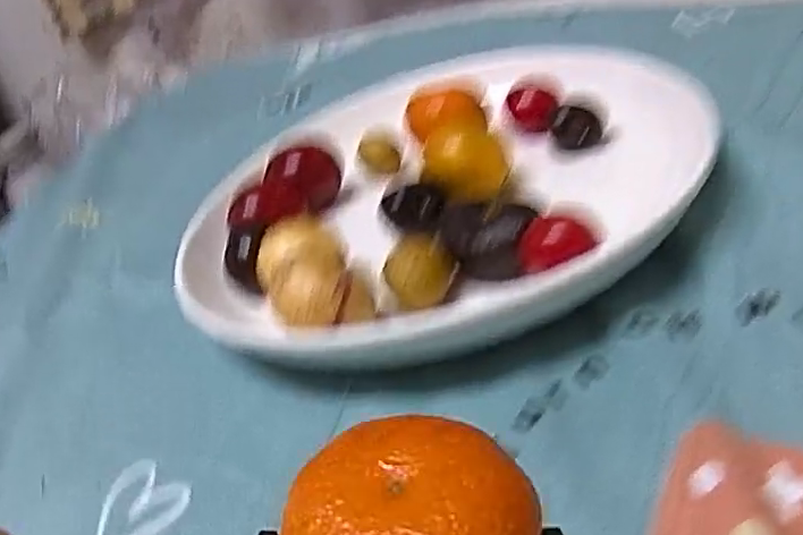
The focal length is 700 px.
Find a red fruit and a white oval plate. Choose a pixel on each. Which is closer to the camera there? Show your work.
Red fruit: pixel (552, 238), depth ≈ 22.9 cm
White oval plate: pixel (653, 162), depth ≈ 29.1 cm
Compare the depths: 22.9 < 29.1
Answer: red fruit
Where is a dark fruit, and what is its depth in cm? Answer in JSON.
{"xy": [578, 126], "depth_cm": 31.7}
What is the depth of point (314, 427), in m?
0.253
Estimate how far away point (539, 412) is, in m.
0.222
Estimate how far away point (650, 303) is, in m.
0.239
